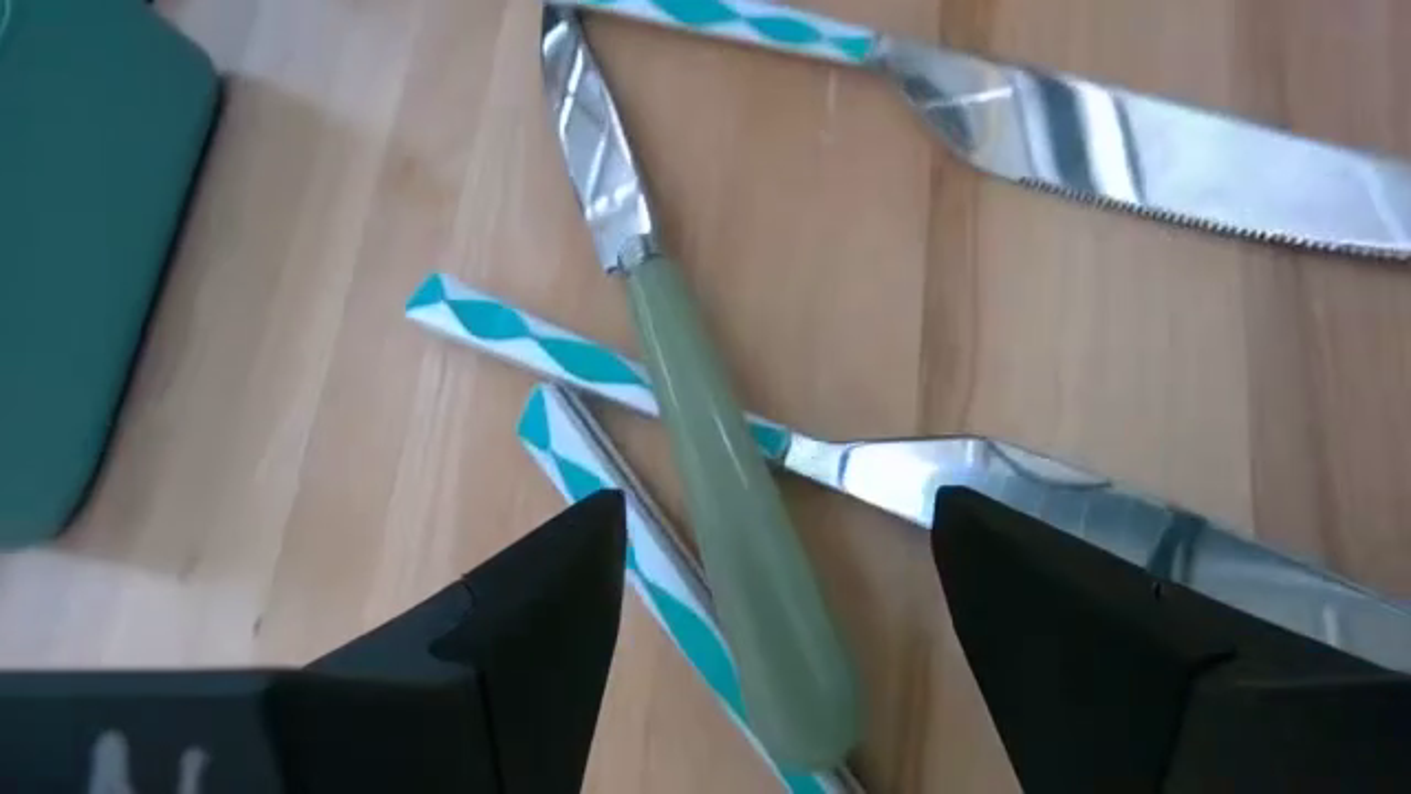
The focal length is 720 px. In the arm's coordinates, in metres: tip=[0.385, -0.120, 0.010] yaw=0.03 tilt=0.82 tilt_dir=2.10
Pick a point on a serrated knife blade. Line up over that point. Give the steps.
Serrated knife blade: at (1123, 144)
Spot straight below the gripper: (805, 541)
Offset right in the image ≈ 0.058 m
Offset up in the image ≈ 0.062 m
Image right, in the arm's axes = (cos(yaw), sin(yaw)) = (cos(0.03), sin(0.03)) = (1.000, 0.030)
Image up, in the arm's axes = (-sin(yaw), cos(yaw)) = (-0.030, 1.000)
Move = offset right × image right + offset up × image up = 0.058 × (1.000, 0.030) + 0.062 × (-0.030, 1.000) = (0.056, 0.064) m
Goal = tip + move = (0.385, -0.120) + (0.056, 0.064) = (0.441, -0.056) m
Distance to move = √(0.056² + 0.064²) = 0.085 m
Lined up before the move (within 0.02 m)? 0.085 ≥ 0.02, so no
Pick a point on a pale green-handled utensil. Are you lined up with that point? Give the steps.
Pale green-handled utensil: at (715, 477)
Spot straight below the gripper: (805, 541)
Offset right in the image ≈ -0.016 m
Offset up in the image ≈ 0.011 m
Image right, in the arm's axes = (cos(yaw), sin(yaw)) = (cos(0.03), sin(0.03)) = (1.000, 0.030)
Image up, in the arm's axes = (-sin(yaw), cos(yaw)) = (-0.030, 1.000)
Move = offset right × image right + offset up × image up = -0.016 × (1.000, 0.030) + 0.011 × (-0.030, 1.000) = (-0.016, 0.011) m
Goal = tip + move = (0.385, -0.120) + (-0.016, 0.011) = (0.369, -0.109) m
Distance to move = √((-0.016)² + 0.011²) = 0.019 m
Lined up (within 0.02 m)? 0.019 < 0.02, so yes
